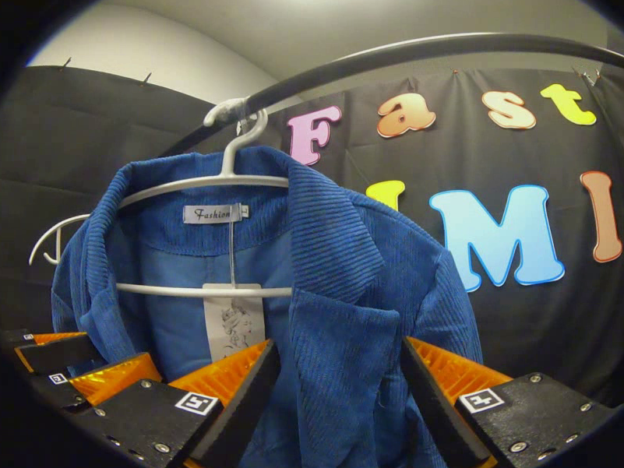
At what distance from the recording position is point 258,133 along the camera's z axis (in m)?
0.20

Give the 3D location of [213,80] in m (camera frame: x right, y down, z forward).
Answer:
(-0.841, -1.382, 1.543)

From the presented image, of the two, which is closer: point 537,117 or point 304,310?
point 304,310

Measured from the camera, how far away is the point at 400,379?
0.557 ft

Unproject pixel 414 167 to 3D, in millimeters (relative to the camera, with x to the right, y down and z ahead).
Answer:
(315, -234, 700)

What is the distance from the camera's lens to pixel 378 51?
0.12m

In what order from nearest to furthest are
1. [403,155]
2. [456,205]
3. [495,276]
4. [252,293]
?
[252,293], [495,276], [456,205], [403,155]

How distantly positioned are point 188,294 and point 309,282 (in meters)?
0.10

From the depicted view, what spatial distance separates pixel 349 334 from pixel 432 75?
114.5 centimetres

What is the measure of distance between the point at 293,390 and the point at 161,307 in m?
0.13

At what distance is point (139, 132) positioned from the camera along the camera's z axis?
32.23 inches

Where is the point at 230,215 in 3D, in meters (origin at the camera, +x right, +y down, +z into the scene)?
(-0.065, -0.017, 0.193)

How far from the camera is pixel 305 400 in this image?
137 mm

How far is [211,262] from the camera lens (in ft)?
0.62

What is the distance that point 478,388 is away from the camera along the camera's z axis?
0.220 ft

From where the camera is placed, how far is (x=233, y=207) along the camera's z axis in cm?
19.2

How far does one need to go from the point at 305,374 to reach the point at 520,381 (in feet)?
0.42

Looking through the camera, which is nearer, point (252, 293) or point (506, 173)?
point (252, 293)

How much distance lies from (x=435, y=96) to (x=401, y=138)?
275 mm

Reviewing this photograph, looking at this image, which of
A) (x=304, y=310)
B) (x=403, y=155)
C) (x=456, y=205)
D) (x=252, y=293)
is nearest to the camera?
(x=304, y=310)

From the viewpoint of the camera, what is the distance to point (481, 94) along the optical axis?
2.056ft

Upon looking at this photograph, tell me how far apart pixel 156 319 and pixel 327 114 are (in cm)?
104.4
